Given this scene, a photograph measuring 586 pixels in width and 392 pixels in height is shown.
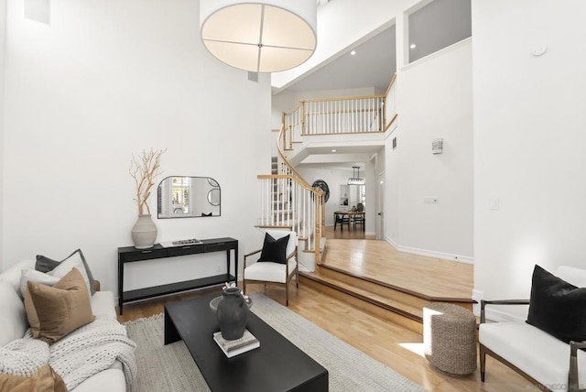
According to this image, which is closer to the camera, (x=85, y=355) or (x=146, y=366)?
(x=85, y=355)

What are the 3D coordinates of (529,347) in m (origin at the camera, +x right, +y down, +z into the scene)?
(1.54, 0.99, 1.76)

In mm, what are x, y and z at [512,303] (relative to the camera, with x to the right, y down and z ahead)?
(1745, 856, 2148)

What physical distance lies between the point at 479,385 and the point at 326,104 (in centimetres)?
665

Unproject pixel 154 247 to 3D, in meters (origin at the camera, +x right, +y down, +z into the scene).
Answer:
(-1.91, 0.71, 3.71)

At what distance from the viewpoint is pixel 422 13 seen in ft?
18.0

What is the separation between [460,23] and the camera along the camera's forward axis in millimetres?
5840

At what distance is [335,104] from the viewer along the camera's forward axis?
23.7ft

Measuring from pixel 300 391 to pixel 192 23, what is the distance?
5.01 m

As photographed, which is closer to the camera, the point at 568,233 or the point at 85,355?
the point at 85,355

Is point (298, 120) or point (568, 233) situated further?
point (298, 120)

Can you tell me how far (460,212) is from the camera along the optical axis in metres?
4.51

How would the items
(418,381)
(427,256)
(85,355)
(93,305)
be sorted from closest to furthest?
(85,355), (418,381), (93,305), (427,256)

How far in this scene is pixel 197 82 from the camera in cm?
438

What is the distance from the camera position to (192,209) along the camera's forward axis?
4312mm

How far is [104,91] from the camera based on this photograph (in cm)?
362

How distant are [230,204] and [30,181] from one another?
253 centimetres

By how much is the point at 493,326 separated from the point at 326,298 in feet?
7.23

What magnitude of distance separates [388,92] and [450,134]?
2.37m

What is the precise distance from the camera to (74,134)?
343 cm

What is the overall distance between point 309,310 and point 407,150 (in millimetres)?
3587

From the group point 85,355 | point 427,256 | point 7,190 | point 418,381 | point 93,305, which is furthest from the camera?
point 427,256

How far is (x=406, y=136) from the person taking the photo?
207 inches
